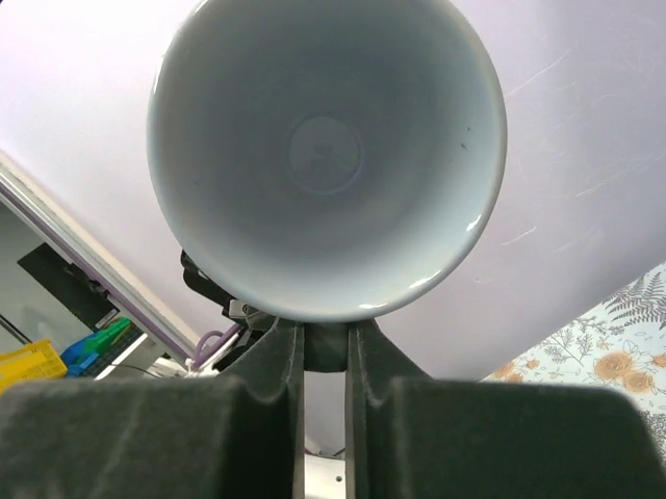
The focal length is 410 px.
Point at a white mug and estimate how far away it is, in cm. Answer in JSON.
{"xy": [327, 134], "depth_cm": 14.0}
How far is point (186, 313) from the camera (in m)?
0.738
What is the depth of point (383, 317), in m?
0.709
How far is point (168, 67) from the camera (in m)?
0.099
